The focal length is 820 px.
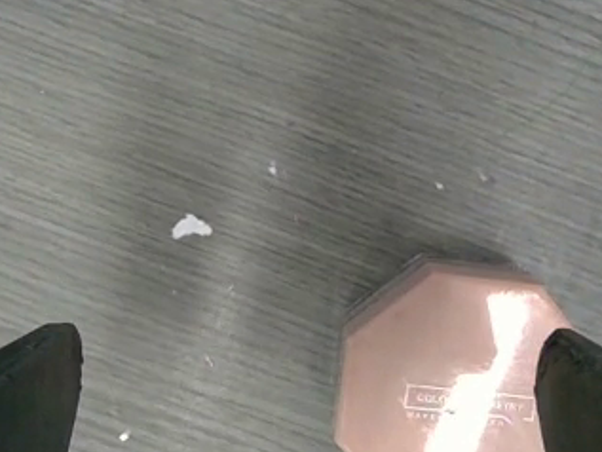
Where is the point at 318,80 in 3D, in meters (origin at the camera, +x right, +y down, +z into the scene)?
(0.005, -0.038, 0.218)

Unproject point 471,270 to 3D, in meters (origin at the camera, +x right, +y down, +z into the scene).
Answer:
(0.042, 0.011, 0.203)

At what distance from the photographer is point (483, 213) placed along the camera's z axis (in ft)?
0.727

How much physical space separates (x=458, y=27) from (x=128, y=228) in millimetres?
103

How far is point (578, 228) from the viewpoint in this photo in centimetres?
22.2

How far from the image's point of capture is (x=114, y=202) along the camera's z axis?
223 millimetres

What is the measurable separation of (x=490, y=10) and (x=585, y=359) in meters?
0.119

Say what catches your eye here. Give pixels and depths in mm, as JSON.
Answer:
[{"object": "compact", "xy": [451, 392], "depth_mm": 198}]

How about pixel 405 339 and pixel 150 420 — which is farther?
pixel 150 420

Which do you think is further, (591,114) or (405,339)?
(591,114)

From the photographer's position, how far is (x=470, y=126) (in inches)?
8.61

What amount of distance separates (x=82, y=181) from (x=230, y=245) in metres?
0.043

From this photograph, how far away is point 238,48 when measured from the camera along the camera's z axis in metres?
0.217

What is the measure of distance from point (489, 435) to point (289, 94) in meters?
0.101

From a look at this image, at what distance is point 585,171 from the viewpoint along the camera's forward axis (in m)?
0.220

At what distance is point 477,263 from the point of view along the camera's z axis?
0.221 m

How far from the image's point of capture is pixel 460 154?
0.721 feet
